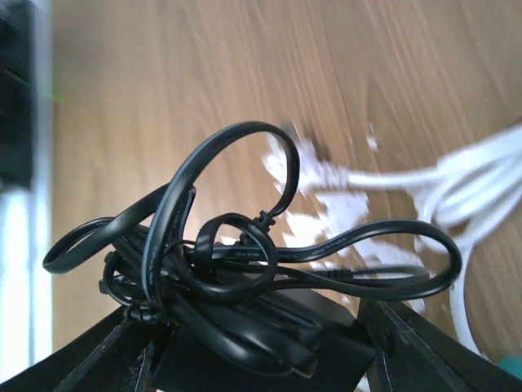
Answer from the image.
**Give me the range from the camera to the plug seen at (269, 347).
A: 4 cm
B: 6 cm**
B

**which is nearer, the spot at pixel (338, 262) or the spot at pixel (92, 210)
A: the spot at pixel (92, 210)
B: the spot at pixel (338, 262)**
B

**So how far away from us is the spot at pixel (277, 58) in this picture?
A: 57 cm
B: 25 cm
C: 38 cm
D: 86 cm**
B

